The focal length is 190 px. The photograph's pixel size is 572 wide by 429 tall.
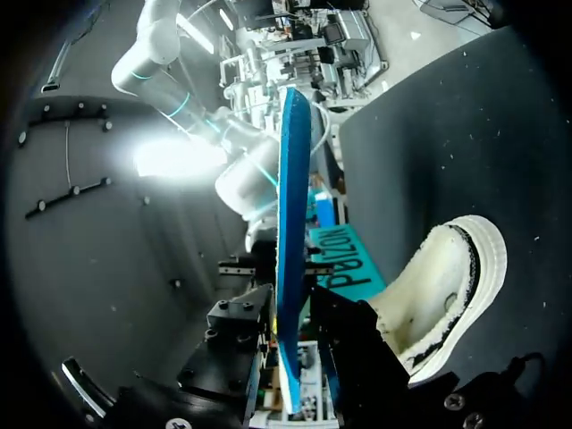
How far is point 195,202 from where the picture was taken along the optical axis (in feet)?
12.60

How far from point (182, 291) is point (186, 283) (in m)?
0.20

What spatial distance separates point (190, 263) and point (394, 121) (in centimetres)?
349.9

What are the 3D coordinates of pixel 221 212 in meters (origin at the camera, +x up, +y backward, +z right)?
(0.269, -5.065, -2.068)

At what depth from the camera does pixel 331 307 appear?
91 millimetres

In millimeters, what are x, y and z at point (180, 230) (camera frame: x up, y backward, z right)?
(-139, -2737, -1903)

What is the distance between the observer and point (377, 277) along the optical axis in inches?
15.47

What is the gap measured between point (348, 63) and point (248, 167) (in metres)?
2.10

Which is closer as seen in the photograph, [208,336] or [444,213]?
[208,336]

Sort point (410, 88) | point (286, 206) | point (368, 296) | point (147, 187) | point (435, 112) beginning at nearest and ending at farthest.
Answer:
1. point (286, 206)
2. point (435, 112)
3. point (410, 88)
4. point (368, 296)
5. point (147, 187)

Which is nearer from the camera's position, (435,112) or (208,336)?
(208,336)

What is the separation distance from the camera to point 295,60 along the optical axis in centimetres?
249.2

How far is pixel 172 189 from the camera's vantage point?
8.344 ft

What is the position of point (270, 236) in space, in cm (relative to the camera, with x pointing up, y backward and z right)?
(-2.1, -26.6, -3.4)

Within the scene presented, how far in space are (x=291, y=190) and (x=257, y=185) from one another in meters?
0.29

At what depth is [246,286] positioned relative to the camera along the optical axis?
4386 millimetres

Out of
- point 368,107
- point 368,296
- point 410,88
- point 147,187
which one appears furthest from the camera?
point 147,187

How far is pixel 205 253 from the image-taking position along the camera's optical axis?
13.127 feet

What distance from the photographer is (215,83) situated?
441.2cm

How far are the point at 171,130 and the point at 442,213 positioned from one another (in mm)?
3646

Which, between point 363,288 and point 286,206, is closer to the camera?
point 286,206

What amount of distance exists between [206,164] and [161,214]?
1.16 meters

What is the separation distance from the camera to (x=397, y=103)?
0.626 feet
